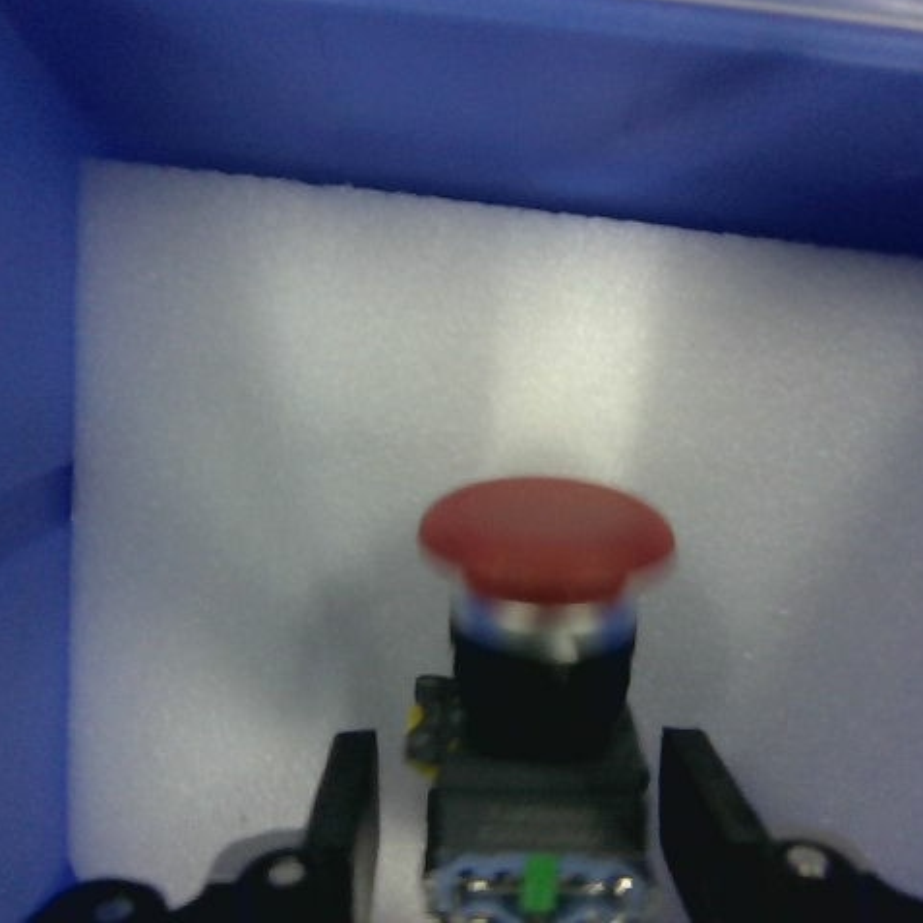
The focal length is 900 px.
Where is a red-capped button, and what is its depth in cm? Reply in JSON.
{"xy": [538, 540], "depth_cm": 14.7}
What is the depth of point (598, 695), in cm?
14.1
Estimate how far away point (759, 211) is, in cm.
14.8
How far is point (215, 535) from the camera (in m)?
0.17
